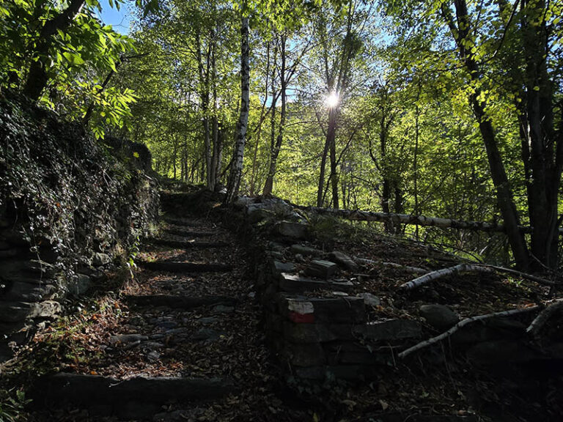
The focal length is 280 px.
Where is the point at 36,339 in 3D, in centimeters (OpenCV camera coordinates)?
(-256, 134, 287)

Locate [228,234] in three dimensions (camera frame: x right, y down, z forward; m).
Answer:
(-1.63, 0.73, 8.42)

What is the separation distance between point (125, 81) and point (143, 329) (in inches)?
501

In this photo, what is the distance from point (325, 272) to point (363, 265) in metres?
1.02

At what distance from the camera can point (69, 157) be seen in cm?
359

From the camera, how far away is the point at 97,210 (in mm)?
4152

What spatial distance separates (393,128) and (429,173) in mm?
4468

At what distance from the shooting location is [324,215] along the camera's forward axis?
858cm

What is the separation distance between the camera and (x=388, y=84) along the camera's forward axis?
6.28 m

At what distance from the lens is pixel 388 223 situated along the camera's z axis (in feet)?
37.9

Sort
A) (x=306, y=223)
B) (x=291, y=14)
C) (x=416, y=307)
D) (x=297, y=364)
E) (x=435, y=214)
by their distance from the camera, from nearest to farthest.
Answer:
(x=297, y=364), (x=416, y=307), (x=291, y=14), (x=306, y=223), (x=435, y=214)

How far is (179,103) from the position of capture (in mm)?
14992

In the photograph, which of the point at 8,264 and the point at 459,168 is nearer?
the point at 8,264

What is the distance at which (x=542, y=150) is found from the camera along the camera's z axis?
238 inches

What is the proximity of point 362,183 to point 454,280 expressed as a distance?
17360mm

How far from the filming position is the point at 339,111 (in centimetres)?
1499

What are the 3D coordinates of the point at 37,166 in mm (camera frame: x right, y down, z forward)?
(-2713, -494, 3062)

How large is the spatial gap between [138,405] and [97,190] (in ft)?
9.90

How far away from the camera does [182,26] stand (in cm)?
1304

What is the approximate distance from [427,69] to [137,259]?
684cm

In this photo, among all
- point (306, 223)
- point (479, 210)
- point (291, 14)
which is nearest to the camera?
point (291, 14)

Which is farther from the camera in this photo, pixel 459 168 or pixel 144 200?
pixel 459 168

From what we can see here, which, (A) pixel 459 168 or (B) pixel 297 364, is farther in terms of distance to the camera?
(A) pixel 459 168
